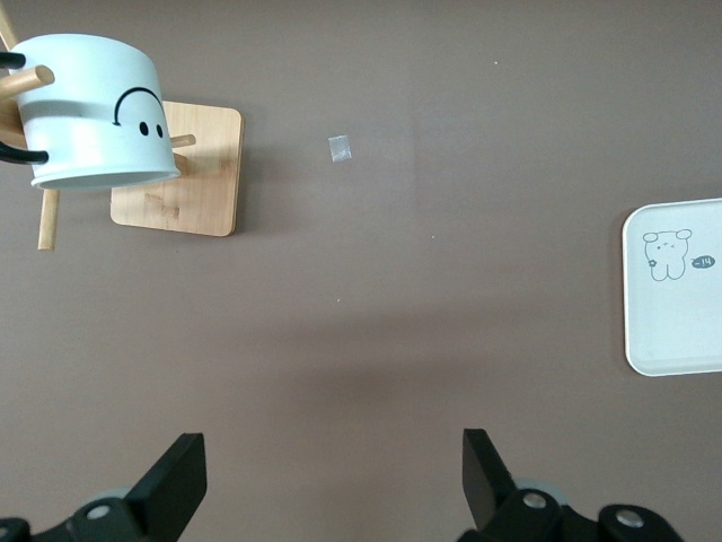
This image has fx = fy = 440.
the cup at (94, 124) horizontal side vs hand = Left.
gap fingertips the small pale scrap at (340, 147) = 44.5cm.
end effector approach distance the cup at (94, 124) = 12.3cm.
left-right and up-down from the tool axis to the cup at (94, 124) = Left: 16.1cm, up: 14.8cm.
